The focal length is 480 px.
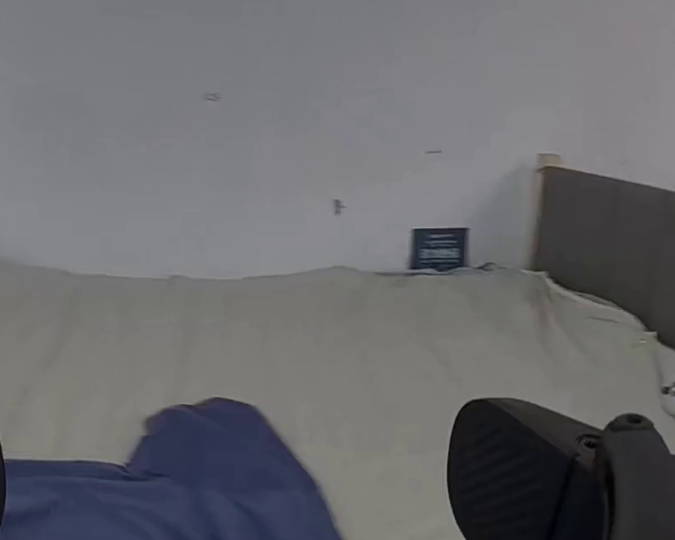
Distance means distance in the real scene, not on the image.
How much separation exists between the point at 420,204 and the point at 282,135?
1.429 ft

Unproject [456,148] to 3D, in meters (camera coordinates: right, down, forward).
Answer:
(0.348, -0.334, 1.323)

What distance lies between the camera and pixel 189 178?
3.902ft

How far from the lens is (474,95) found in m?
1.290

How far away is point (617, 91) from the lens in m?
1.385

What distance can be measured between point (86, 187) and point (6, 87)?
0.368 meters

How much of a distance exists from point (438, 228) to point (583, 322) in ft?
1.784

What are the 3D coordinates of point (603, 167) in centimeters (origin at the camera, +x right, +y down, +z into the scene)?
(90.3, -29.6, 144.6)

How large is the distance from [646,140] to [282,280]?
1352 millimetres

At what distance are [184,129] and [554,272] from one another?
1054 millimetres

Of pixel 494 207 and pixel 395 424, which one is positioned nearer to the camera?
pixel 395 424

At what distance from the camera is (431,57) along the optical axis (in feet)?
4.048

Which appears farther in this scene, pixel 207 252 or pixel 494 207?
pixel 494 207

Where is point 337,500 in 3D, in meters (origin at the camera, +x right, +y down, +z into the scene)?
(0.010, 0.264, 0.518)

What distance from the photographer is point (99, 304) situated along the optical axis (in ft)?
3.105

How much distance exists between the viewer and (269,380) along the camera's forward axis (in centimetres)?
74.7

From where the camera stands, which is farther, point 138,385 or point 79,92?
point 79,92

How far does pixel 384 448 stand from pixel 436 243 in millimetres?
866

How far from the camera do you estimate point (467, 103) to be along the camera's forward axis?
1.293m

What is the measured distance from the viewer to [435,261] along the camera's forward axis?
1.405 meters

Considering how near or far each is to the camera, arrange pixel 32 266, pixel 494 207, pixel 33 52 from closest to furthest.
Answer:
pixel 33 52 < pixel 32 266 < pixel 494 207

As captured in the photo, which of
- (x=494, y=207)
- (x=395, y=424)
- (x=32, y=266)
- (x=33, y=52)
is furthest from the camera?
(x=494, y=207)

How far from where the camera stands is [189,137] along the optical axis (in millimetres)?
1158
